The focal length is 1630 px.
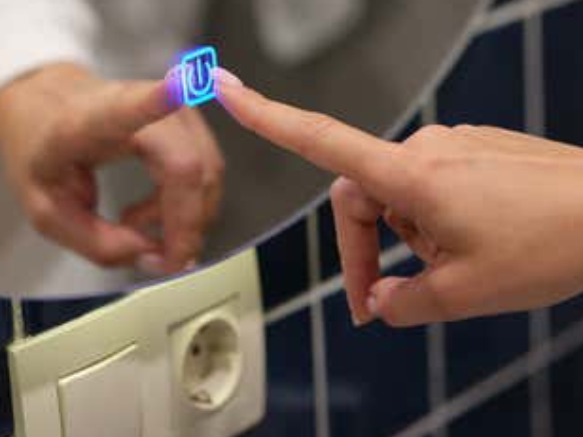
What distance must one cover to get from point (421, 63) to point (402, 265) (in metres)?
0.13

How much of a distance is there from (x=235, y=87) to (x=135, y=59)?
0.23 feet

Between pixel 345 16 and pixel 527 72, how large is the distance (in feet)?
0.47

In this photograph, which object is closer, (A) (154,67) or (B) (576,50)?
(A) (154,67)

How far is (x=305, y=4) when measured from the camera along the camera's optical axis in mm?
964

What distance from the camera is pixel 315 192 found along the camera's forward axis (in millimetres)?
878

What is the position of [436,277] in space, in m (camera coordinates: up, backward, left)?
(-0.03, -0.74, -0.07)

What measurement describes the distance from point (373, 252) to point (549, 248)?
100 millimetres

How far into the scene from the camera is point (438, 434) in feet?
3.47

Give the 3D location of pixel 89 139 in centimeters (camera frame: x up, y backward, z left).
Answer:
(4, -80, 10)

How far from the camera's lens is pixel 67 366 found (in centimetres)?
78

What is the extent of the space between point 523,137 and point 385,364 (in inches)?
10.2

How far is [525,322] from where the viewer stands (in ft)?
3.65

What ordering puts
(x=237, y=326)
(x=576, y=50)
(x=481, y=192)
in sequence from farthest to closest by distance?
1. (x=576, y=50)
2. (x=237, y=326)
3. (x=481, y=192)

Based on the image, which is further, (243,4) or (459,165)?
(243,4)

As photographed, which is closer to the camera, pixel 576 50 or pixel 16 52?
pixel 16 52

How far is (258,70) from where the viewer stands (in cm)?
88

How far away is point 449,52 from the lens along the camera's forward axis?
3.30ft

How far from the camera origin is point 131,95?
0.81 m

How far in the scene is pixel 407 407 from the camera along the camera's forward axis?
1026 mm

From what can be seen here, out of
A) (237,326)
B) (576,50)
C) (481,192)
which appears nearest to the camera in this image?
(481,192)

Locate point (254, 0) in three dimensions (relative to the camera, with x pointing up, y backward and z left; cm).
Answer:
(12, -93, 2)

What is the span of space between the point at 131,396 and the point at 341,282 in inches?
6.7
